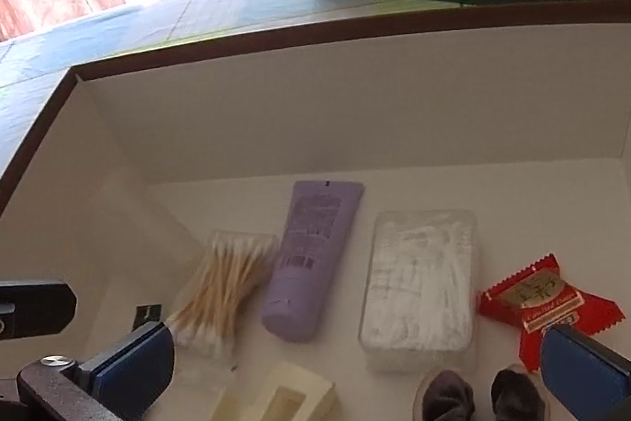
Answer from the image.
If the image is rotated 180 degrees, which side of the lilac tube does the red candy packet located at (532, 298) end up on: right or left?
left
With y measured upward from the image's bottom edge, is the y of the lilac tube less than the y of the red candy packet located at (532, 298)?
no
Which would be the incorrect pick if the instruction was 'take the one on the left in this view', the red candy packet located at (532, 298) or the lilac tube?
the red candy packet
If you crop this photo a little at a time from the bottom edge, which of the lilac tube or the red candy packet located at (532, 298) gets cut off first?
the red candy packet
